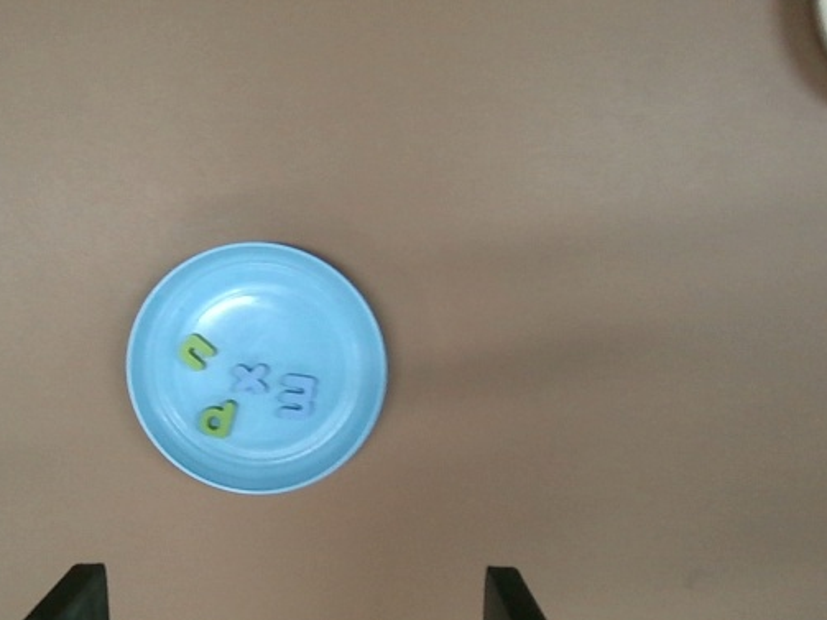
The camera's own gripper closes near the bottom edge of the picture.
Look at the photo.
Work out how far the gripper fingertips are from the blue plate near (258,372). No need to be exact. 36 centimeters
